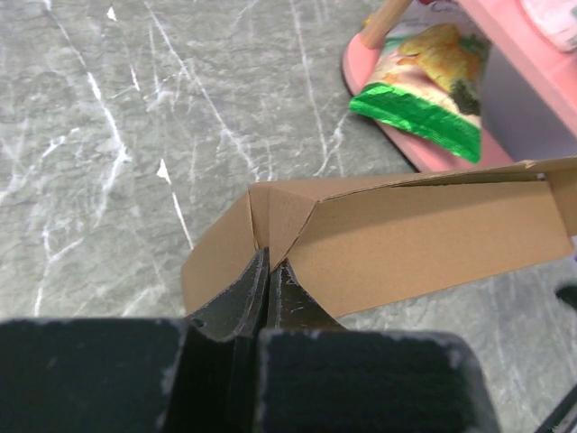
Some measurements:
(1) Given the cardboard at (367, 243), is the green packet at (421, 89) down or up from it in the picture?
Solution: up
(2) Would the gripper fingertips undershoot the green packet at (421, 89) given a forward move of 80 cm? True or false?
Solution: false
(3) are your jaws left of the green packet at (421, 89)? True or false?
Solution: true
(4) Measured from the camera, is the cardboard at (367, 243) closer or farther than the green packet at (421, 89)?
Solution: closer
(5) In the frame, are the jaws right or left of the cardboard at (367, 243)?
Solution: left
